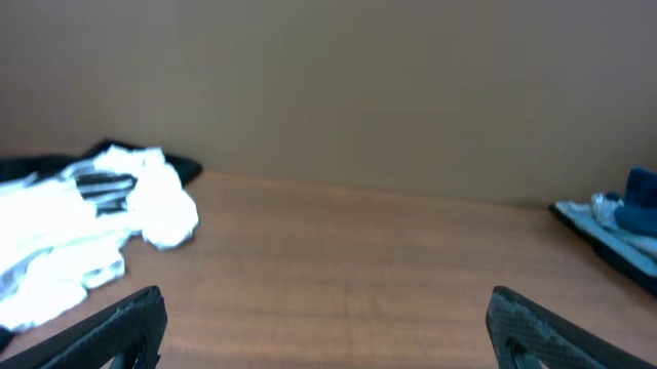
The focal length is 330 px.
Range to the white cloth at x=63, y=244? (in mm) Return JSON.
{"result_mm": 343}
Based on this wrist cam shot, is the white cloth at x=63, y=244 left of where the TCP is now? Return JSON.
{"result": true}
